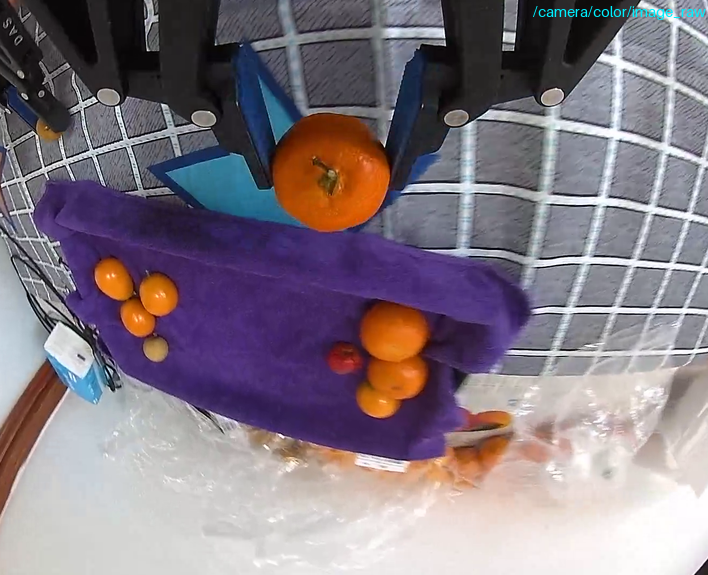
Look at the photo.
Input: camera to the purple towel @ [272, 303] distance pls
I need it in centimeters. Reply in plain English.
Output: Approximately 22.4 cm.
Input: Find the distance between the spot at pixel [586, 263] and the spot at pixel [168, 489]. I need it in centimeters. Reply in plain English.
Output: ~47.5 cm
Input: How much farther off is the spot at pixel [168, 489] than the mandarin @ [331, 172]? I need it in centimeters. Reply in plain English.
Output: 21.4 cm.
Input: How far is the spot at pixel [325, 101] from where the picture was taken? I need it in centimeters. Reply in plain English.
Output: Looks like 13.9 cm.
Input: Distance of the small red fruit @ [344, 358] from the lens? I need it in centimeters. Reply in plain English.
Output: I'd say 22.5 cm.
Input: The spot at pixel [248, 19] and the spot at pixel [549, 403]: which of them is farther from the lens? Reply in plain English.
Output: The spot at pixel [549, 403].
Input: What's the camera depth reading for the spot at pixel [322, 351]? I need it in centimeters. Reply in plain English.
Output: 24.6 cm, roughly.
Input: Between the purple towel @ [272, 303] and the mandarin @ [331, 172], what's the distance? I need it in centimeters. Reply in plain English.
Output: That's roughly 14.8 cm.
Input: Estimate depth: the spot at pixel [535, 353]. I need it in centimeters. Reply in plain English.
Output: Roughly 21.1 cm from the viewpoint.
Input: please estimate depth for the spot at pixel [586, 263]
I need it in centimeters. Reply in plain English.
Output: Roughly 16.5 cm from the viewpoint.
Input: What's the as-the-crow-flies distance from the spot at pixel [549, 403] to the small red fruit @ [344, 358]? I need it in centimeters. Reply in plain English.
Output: Best guess: 17.2 cm.
